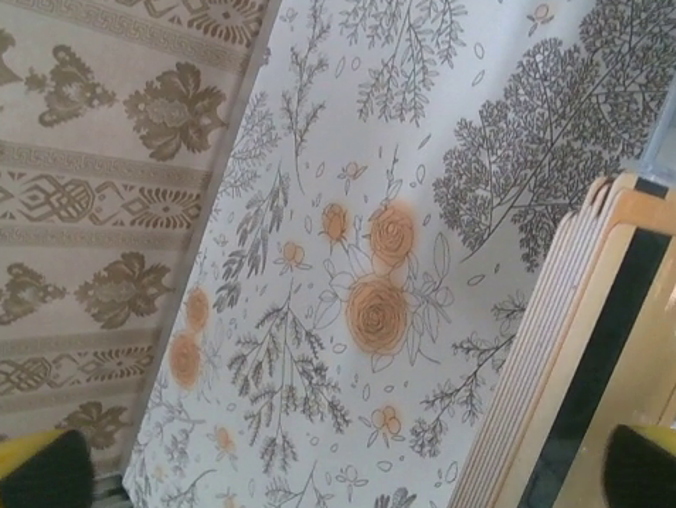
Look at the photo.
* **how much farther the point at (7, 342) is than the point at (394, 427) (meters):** 0.105
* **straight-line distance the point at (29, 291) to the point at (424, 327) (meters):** 0.271
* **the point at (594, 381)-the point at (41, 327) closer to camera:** point at (594, 381)
